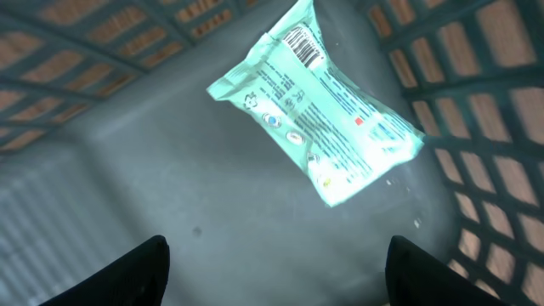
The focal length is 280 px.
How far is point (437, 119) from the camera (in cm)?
16.8
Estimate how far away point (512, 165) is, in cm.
13.1
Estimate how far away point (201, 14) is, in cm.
15.5
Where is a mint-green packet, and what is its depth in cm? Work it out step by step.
Pixel: (319, 102)
Opposite edges: (256, 42), (384, 173)
Apparent size = √((384 - 256)² + (173 - 42)²) = 183 px
True size ≈ 12.0 cm
Distance = focal length × true size / apparent size = 280 × 12.0 / 183 = 18.4 cm
